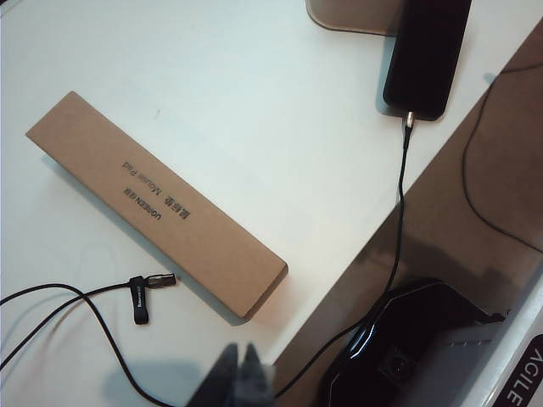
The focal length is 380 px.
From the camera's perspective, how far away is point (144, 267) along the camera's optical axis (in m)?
0.42

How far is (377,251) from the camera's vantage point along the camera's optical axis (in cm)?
117.5

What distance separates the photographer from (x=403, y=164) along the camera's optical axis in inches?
18.13

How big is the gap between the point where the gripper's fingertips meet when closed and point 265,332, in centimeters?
32.8

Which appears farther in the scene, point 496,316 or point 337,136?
point 496,316

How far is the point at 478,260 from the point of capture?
1.20m

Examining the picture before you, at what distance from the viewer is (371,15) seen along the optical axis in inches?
18.92

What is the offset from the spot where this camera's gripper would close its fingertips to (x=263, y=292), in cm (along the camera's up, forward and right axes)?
(-4.4, 26.0, -0.5)

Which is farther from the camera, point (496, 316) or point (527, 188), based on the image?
point (527, 188)

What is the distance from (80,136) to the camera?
1.298 ft

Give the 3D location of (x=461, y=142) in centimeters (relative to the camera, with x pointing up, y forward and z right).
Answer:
(21.3, 131.7, 62.0)

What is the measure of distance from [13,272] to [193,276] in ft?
0.72

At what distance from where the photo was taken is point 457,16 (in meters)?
0.47

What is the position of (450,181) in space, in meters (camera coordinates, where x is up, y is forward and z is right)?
(0.078, 1.277, 0.569)

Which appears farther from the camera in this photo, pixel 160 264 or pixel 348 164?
pixel 348 164

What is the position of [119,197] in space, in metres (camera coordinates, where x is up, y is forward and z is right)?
(0.006, 0.378, -0.156)

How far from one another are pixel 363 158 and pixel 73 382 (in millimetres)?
398

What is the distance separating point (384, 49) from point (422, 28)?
59 millimetres

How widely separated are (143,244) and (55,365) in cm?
14.8

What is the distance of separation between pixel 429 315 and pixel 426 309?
15mm

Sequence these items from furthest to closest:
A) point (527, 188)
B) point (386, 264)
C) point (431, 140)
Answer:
point (527, 188) → point (386, 264) → point (431, 140)

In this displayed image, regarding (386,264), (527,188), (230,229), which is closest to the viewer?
(230,229)

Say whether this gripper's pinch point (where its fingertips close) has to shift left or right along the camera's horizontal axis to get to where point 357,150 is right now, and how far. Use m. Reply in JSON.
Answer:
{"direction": "right", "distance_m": 0.105}

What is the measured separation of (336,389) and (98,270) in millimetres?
793

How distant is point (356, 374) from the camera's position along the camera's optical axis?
3.308 ft

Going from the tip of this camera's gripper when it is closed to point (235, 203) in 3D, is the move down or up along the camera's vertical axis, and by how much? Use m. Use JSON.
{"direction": "up", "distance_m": 0.039}

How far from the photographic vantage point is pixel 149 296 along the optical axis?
1.368ft
